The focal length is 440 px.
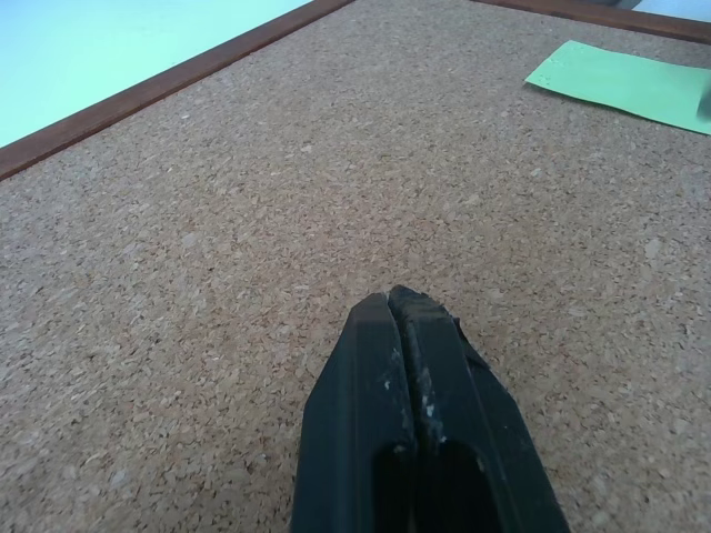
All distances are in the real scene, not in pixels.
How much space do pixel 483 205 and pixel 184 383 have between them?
93mm

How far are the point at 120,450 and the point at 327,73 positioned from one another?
0.16 m

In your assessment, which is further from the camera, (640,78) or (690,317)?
(640,78)

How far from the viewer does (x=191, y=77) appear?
0.629 feet

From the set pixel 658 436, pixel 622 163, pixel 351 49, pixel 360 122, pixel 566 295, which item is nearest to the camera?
pixel 658 436

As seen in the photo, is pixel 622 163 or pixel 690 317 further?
pixel 622 163

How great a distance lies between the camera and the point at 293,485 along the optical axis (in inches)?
3.30

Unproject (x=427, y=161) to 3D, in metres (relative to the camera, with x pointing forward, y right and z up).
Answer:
(0.144, 0.024, 0.035)

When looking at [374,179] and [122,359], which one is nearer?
[122,359]

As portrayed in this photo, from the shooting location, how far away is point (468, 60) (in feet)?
0.62

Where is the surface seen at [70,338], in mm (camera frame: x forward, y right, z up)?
(108, -71, -17)

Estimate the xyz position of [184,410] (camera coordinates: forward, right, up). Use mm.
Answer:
(95, -37, -31)

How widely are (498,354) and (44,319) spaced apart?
0.373 ft

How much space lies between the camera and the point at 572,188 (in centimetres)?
13.2

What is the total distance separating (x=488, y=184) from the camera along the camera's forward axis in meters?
0.14

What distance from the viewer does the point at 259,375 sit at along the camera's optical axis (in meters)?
0.10

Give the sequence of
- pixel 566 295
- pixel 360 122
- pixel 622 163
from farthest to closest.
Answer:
pixel 360 122, pixel 622 163, pixel 566 295

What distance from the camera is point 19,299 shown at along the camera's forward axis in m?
0.12

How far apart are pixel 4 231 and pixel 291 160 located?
9.3 cm

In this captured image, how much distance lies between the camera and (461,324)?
0.10 metres

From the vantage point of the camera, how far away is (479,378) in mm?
72

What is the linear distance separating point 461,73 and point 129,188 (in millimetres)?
136

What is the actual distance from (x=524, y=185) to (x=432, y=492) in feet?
0.33
